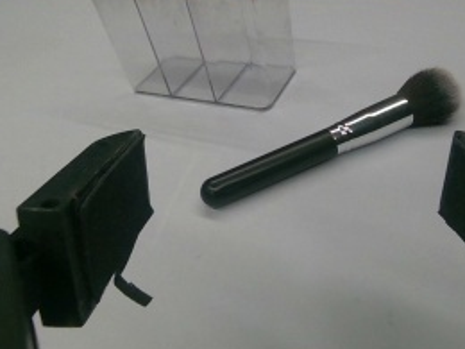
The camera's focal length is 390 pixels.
### In this picture, how far from the camera is the makeup brush? I need it in inches. Use a full sentence.
Along the camera's viewing axis, the makeup brush is 8.9 inches out.

### How far should the jaws open to grab the silver ferrule? I need it in inches. Use a full sentence.
The true width of the silver ferrule is 0.7 inches.

### Find the distance between the silver ferrule at pixel (383, 119) and the makeup brush at pixel (424, 104). I need it in inches. Use a full sentence.
The straight-line distance between the silver ferrule at pixel (383, 119) and the makeup brush at pixel (424, 104) is 1.0 inches.

